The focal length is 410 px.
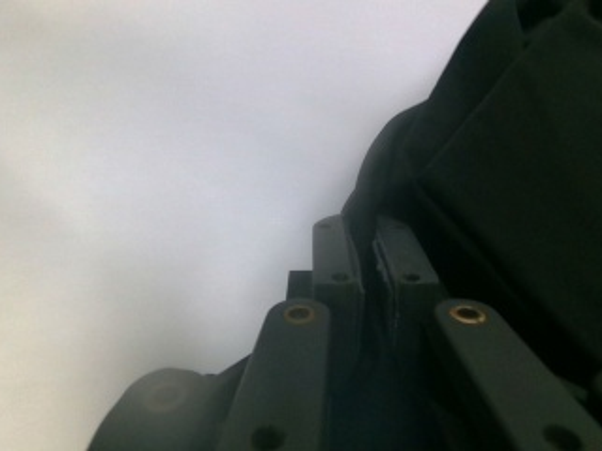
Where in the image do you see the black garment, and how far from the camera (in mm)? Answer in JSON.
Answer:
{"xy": [563, 188], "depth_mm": 124}

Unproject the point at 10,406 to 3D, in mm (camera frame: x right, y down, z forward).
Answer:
(-77, 48, 112)

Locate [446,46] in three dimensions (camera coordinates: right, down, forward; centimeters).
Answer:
(6.5, -8.1, 17.9)

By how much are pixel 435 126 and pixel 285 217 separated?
0.205 ft

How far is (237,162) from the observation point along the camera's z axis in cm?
15.1

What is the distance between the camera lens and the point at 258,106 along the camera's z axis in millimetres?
165

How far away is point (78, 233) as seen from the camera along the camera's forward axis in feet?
0.455

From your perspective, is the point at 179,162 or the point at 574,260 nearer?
the point at 574,260

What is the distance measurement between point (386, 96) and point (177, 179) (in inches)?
3.46

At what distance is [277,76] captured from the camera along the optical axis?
173mm

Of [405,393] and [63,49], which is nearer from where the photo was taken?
[405,393]

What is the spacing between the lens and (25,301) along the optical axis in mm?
127

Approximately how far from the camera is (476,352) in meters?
0.058

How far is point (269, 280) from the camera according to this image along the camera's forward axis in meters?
0.127

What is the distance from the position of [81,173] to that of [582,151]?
17.6 centimetres

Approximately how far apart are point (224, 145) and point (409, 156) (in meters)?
0.068

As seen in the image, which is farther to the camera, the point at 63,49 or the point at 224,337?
the point at 63,49

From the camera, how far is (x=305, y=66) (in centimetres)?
17.5
